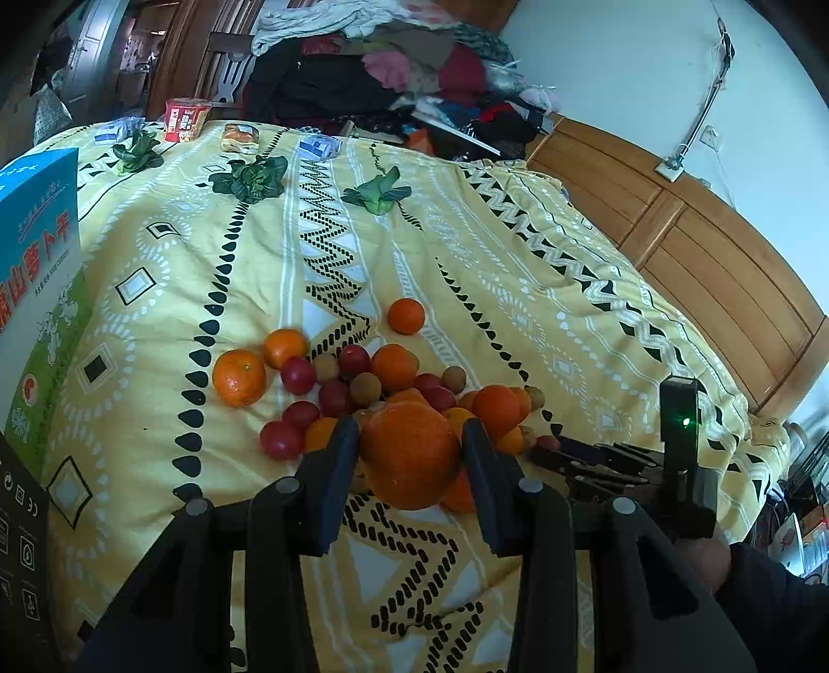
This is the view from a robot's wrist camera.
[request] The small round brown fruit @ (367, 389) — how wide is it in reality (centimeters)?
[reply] 2.4 cm.
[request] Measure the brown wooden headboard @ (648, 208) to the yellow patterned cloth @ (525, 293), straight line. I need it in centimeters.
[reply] 73.5 cm.
